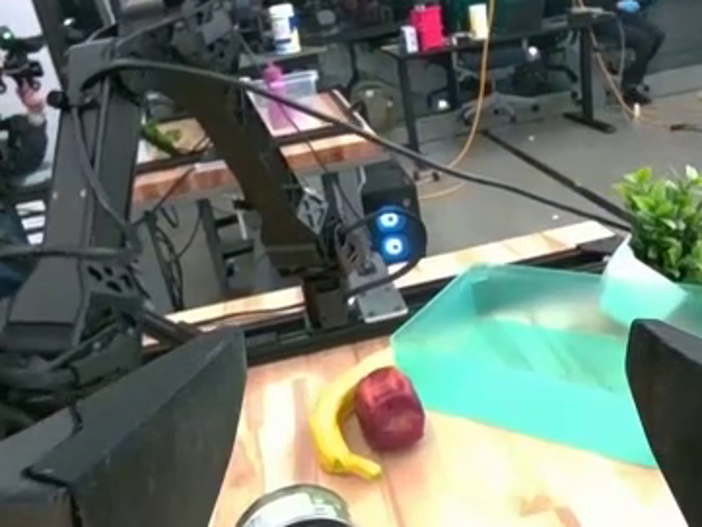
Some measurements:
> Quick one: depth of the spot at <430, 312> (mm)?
631 millimeters
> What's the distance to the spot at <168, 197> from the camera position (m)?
1.651 meters
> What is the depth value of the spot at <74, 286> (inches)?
15.3 inches
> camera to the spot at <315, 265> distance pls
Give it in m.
0.676 meters
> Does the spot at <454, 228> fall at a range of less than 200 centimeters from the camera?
no
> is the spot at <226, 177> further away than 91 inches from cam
no
